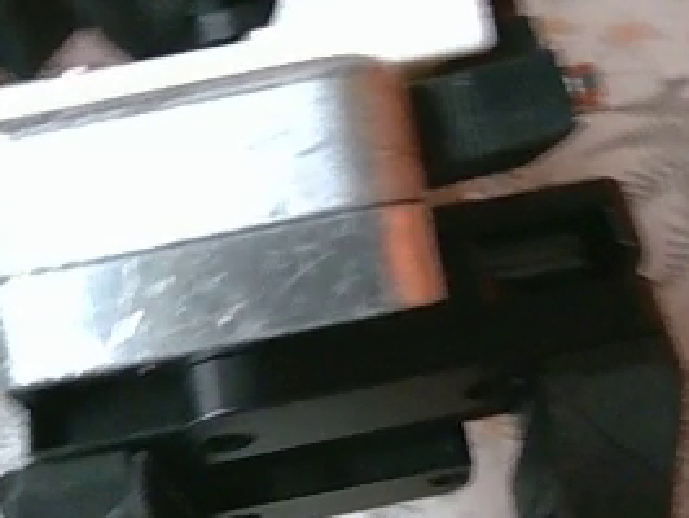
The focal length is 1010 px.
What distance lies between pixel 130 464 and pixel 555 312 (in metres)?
0.064

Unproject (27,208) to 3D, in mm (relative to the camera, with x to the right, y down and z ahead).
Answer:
(-27, -4, 87)

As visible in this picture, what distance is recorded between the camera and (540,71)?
3.76 inches

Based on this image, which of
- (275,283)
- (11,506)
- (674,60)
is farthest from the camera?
(674,60)

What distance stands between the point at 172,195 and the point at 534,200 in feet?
0.264

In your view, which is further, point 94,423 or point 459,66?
point 94,423

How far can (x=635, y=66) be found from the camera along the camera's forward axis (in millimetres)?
466

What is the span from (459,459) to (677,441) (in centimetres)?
5.4

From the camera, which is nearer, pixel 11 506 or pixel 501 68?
pixel 501 68

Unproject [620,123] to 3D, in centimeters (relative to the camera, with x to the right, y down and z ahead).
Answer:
(12.4, -6.1, 44.9)

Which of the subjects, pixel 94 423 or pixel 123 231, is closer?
pixel 123 231

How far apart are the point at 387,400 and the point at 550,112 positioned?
64mm

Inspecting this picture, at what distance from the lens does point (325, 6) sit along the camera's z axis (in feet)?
0.319

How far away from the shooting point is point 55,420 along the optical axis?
0.489 feet

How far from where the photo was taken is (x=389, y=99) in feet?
0.292

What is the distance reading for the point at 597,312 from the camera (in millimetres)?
145

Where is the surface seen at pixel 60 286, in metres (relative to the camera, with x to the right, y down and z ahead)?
(-0.024, 0.002, 0.087)

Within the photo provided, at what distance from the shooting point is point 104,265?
0.285 ft

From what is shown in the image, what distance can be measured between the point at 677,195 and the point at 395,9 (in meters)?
0.355

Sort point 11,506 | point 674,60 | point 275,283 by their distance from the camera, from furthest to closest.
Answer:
1. point 674,60
2. point 11,506
3. point 275,283

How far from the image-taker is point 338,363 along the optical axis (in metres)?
0.143

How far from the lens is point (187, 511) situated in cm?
16.7
